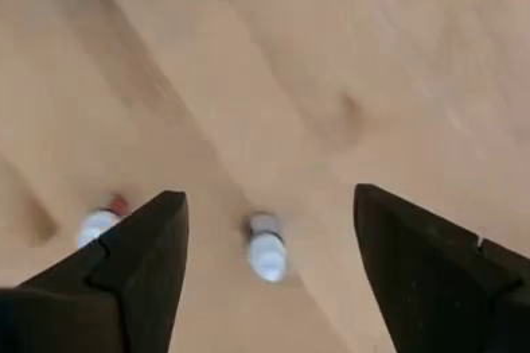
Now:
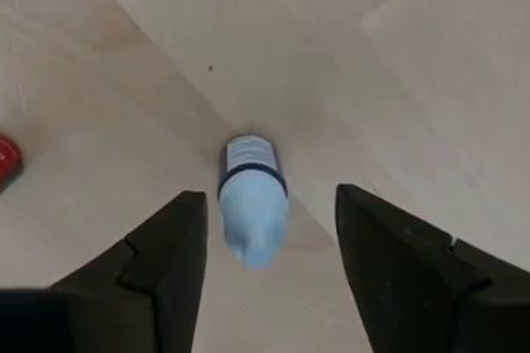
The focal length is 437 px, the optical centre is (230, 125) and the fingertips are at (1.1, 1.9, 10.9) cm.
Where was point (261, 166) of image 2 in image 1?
[274, 232]
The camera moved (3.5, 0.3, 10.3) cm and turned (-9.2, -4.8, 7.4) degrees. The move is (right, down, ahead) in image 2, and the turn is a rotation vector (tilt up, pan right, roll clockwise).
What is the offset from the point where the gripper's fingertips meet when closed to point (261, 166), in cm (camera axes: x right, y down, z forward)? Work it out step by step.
In image 1: (274, 232)
Lens distortion: small
With the camera's turn undone = (274, 232) rotated by (9.2, 4.8, -7.4) degrees = (319, 152)
Parallax in x = 319 - 261 = 58 px
Pixels from centre = 319 - 230 = 89 px
Depth = (focal length * move right - pixels from centre * move ahead) / parallax = (437 * 3.5 - 89 * 10.3) / 58 = (1529.5 - 916.7) / 58 = 612.8 / 58 = 10.6 cm
Right of the camera = (x - centre x) * depth / focal length = (261 - 230) * 10.6 / 437 = 0.8 cm
Down from the camera = (y - centre y) * depth / focal length = (166 - 125) * 10.6 / 437 = 1.0 cm
From the fingertips = (right, down, depth) - fingertips = (0.8, 1.0, 10.6) - (1.1, 1.9, 10.9) = (-0.3, -0.9, -0.3) cm
Between the fingers? yes
